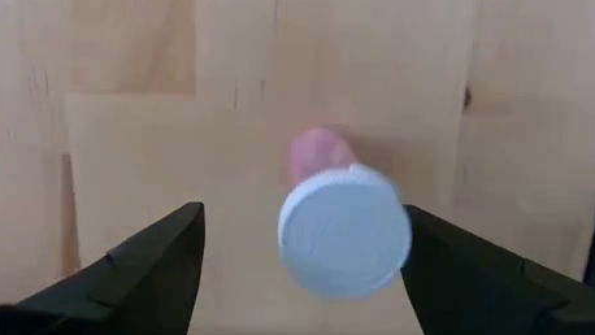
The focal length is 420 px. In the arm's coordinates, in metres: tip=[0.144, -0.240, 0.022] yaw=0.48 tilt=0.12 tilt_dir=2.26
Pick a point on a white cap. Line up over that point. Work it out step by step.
White cap: pixel (344, 233)
Going straight down, the gripper lands at: (307, 224)
Gap right in the image ~ 0.006 m
Gap up in the image ~ 0.008 m (measured in the arm's xy plane; from this camera angle, the point appears below the landing spot)
Image right, in the arm's axes = (cos(yaw), sin(yaw)) = (cos(0.48), sin(0.48)) = (0.887, 0.462)
Image up, in the arm's axes = (-sin(yaw), cos(yaw)) = (-0.462, 0.887)
Move = gap right * image right + gap up * image up = 0.006 * (0.887, 0.462) + 0.008 * (-0.462, 0.887) = (0.002, 0.010) m
Target = tip + move = (0.144, -0.240) + (0.002, 0.010) = (0.146, -0.230) m
Distance to move = sqrt(0.002**2 + 0.010**2) = 0.010 m
Already lined up (within 0.02 m)? 0.010 < 0.02, so yes
